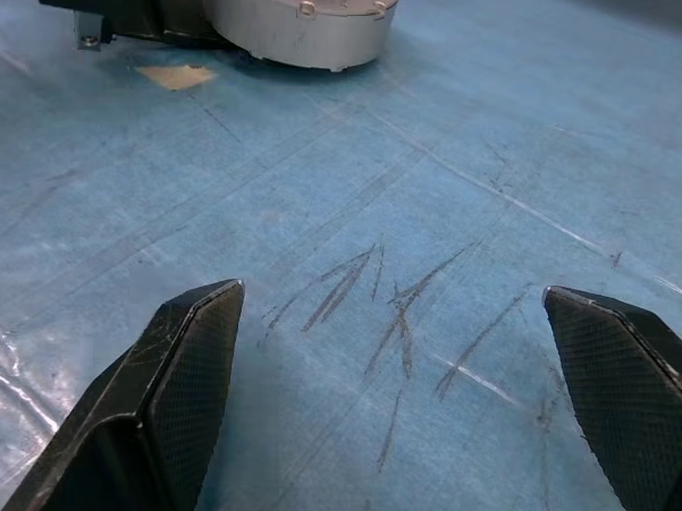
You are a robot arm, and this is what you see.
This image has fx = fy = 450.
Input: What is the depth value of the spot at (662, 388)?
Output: around 6.6 cm
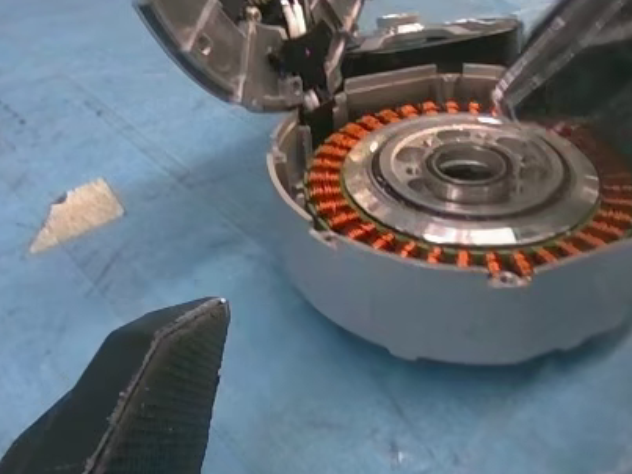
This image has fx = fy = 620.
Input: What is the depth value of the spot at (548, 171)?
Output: around 14.0 cm
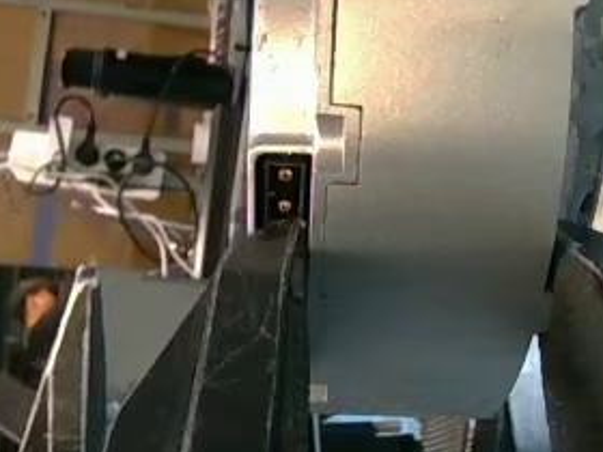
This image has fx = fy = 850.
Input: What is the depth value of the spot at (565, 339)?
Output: around 8.7 cm
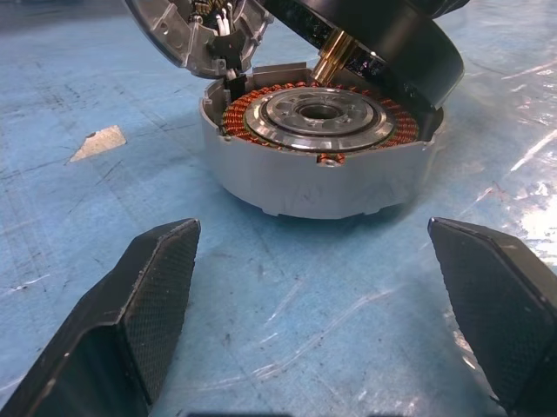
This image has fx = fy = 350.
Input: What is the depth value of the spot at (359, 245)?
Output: around 11.9 cm
